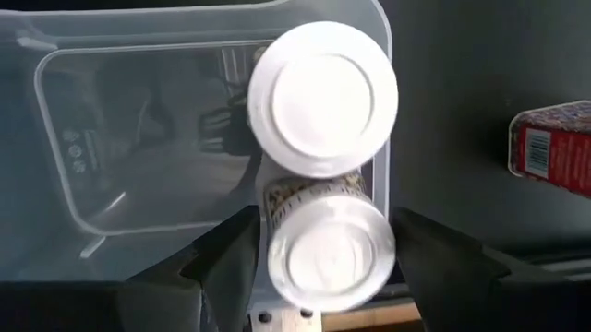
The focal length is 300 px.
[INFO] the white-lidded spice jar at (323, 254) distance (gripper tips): 1.6 centimetres
